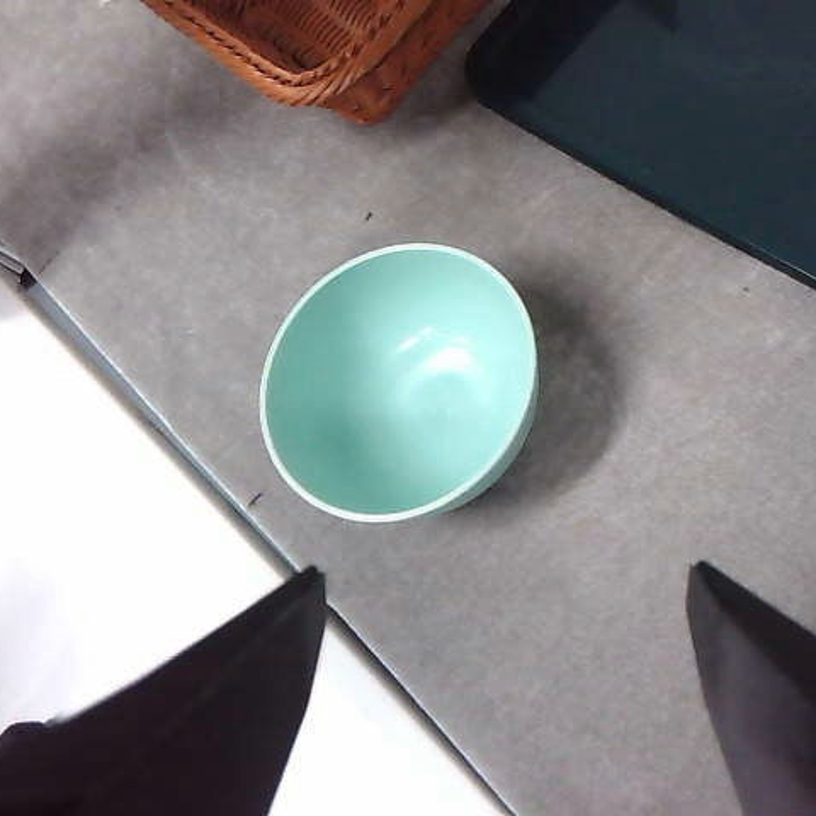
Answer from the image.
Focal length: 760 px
Q1. Is the gripper more to the left than the teal bowl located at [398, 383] is?
A1. no

Q2. how far forward along the tool axis is the teal bowl relative to the finger tips
In centimetres, please. No need to be exact. Use a full sentence.
A2. Ignoring sideways offset, the teal bowl is ahead of the fingertips along the gripper's axis by 24 centimetres.

